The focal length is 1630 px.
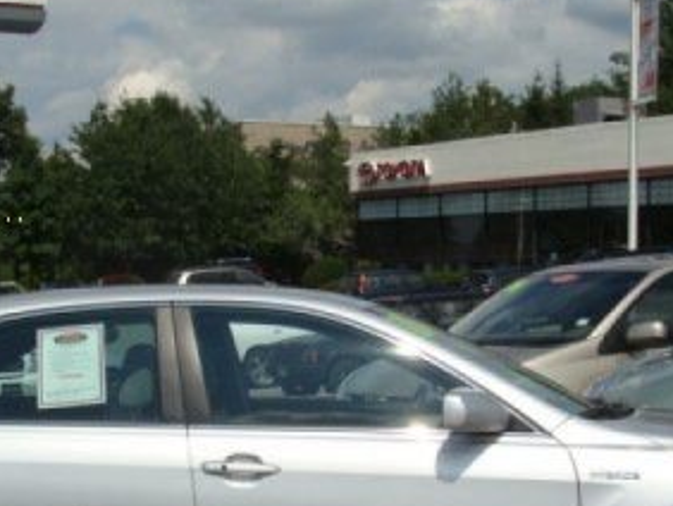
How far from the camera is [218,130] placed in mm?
64725

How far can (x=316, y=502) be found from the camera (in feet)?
18.0

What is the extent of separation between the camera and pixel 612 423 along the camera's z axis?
5.74 metres

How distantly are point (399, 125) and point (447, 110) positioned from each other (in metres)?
2.73

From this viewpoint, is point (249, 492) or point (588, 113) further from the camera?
point (588, 113)

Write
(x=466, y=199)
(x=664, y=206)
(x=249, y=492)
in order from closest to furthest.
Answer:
(x=249, y=492) → (x=664, y=206) → (x=466, y=199)

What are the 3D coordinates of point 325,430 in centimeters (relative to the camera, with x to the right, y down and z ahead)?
(-4, 61, 559)

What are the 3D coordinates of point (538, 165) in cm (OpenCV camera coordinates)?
(582, -251, 4750)

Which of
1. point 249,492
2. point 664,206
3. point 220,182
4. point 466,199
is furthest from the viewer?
point 220,182

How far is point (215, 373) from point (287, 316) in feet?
1.16

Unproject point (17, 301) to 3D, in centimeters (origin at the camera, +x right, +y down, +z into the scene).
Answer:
(-118, 18, 599)

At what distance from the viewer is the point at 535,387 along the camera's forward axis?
19.6ft

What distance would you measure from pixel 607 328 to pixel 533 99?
63.8 metres

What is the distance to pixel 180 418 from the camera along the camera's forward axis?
5.62m

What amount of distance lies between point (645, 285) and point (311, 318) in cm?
703

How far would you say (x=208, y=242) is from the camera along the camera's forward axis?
204ft

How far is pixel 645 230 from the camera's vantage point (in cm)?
4357

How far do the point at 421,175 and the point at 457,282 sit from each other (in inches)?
523

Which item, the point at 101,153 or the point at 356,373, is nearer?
the point at 356,373

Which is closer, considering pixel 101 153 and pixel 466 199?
pixel 466 199

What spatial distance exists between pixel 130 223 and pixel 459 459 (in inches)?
2243

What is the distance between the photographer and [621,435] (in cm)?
565

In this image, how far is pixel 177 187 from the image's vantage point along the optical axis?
6100cm
